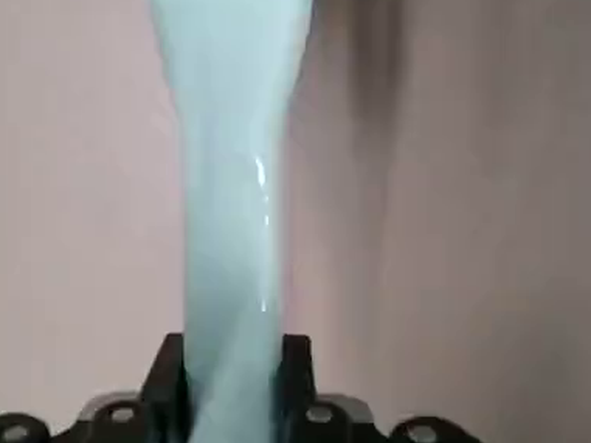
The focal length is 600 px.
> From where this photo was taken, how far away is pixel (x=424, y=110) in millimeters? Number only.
267
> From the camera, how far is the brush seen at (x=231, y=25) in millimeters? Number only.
129
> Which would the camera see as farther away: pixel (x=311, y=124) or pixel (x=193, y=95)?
pixel (x=311, y=124)
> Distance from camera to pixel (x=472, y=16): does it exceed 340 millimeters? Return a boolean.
False
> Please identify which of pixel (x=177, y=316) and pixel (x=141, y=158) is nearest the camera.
pixel (x=141, y=158)
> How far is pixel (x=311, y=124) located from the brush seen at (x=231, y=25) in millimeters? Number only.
146
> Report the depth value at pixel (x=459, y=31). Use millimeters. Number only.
249
